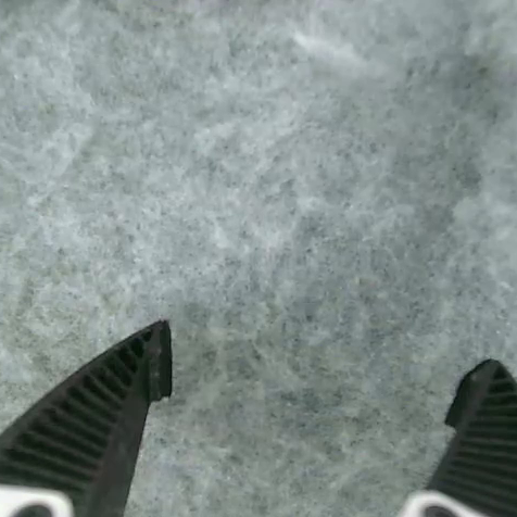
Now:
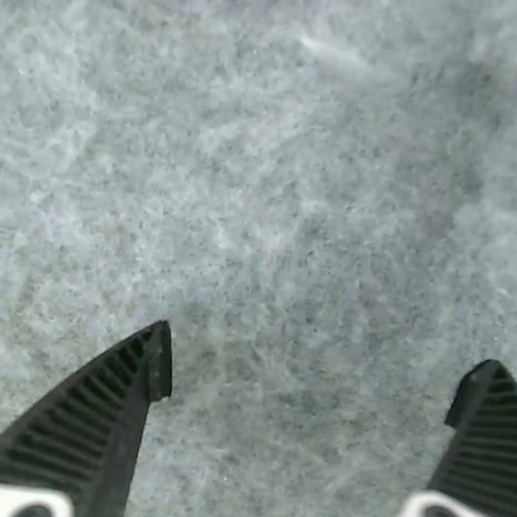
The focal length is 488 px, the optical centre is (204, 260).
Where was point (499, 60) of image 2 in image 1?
[494, 52]
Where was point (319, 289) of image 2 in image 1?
[319, 286]
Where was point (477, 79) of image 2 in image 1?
[473, 72]
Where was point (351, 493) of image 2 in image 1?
[355, 491]
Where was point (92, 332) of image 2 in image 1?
[93, 334]
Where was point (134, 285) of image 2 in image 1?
[133, 286]
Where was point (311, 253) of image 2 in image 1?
[309, 250]
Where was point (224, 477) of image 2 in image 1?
[227, 476]
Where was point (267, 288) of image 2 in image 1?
[266, 286]
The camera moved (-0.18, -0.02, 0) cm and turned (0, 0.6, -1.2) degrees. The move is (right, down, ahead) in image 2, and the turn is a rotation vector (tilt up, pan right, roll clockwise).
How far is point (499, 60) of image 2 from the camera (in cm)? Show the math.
Same point in image 1: (494, 52)
Lens distortion: small
Without the rotation = (494, 52) rotated by (0, -0.6, 1.2) degrees = (491, 59)
Disparity in x = 491 - 499 = -8 px, too small to triangulate
Depth: about 13.0 cm
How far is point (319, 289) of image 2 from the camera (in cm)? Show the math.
Same point in image 1: (319, 286)
Lens distortion: small
Without the rotation = (319, 286) rotated by (0, -0.6, 1.2) degrees = (313, 288)
Disparity in x = 313 - 319 = -6 px, too small to triangulate
Depth: about 13.3 cm
